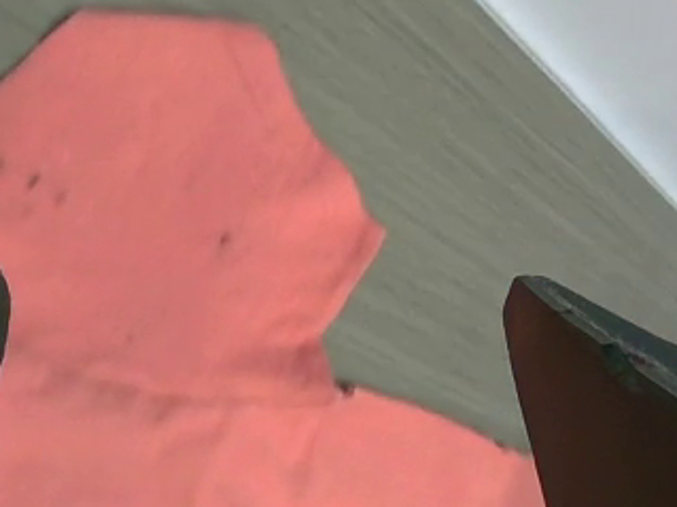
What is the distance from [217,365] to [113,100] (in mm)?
125

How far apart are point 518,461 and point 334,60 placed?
28.2 cm

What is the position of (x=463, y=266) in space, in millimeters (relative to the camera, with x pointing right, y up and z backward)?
(70, -6, -483)

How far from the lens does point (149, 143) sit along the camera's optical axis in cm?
33.7

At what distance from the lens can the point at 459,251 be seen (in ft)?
1.58

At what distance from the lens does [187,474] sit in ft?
1.20

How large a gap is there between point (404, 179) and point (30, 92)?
208mm

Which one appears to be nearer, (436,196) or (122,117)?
(122,117)

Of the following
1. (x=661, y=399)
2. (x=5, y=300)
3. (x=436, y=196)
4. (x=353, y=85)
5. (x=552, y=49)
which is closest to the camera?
(x=661, y=399)

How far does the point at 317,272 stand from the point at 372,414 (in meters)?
0.09

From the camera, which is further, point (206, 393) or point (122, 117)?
point (206, 393)

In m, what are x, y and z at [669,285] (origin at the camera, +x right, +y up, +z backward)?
(0.252, -0.023, -0.657)

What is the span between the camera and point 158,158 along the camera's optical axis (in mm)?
341

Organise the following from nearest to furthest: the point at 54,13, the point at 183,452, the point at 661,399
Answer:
the point at 661,399 → the point at 54,13 → the point at 183,452

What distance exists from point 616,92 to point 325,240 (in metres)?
0.26

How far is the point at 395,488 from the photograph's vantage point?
0.46 metres

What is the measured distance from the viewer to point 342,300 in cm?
42.0

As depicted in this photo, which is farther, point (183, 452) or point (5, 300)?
point (183, 452)

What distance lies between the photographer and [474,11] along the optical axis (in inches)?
18.69

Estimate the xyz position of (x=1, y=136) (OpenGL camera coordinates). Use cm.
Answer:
(-12.4, 4.3, -29.5)

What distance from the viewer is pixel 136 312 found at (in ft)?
1.12

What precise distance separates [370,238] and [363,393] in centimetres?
7.9

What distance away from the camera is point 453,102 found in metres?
0.47
